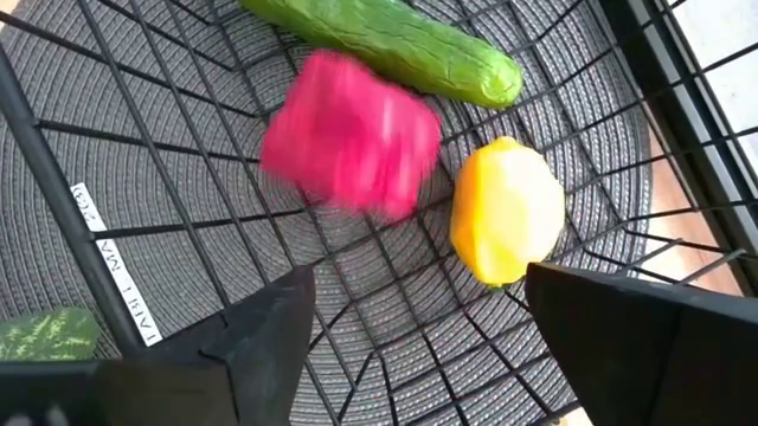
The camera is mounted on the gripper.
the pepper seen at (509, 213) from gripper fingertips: 0.084 m
